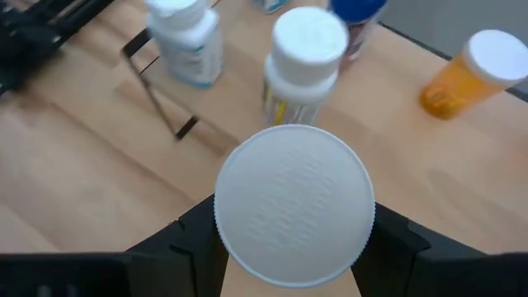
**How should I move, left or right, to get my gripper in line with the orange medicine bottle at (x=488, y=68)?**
right

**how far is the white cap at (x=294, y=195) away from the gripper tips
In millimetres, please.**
35

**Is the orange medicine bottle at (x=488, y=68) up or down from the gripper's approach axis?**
up

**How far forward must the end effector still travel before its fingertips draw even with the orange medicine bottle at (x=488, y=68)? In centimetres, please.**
9.9

